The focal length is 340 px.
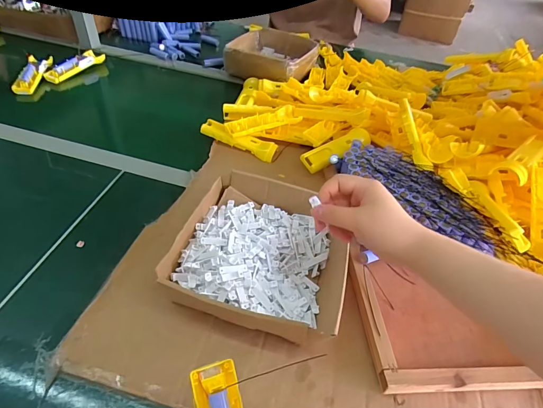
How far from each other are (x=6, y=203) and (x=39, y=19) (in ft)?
2.318

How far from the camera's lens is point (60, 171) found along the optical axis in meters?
0.626

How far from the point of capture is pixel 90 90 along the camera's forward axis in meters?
1.097

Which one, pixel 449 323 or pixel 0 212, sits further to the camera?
pixel 0 212

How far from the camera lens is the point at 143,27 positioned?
3.451 ft

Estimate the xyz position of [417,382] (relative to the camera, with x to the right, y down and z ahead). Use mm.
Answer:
(166, 202, 391)

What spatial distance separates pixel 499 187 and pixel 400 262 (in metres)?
0.329

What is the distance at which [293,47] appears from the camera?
3.312ft

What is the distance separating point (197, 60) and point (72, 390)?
86.1 centimetres

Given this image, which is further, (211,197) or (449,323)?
(211,197)

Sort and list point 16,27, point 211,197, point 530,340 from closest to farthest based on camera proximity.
1. point 530,340
2. point 211,197
3. point 16,27

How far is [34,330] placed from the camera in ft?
1.384

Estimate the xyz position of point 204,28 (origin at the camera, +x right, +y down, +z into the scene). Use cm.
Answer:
(-23.1, -60.2, 118.1)

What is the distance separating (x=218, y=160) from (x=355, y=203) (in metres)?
0.367

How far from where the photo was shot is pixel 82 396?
0.381 meters

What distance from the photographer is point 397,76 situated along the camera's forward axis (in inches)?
38.82

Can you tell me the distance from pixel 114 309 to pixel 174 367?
0.115 meters

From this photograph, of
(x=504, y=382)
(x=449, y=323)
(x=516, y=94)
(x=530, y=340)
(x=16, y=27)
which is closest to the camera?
(x=530, y=340)

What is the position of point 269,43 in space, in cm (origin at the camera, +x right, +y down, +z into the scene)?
(-0.6, -47.9, 102.9)

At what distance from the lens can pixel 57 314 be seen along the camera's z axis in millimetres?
442

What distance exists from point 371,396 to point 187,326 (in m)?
0.238

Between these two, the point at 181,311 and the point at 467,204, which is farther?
the point at 467,204

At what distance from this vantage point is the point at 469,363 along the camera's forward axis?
1.412ft
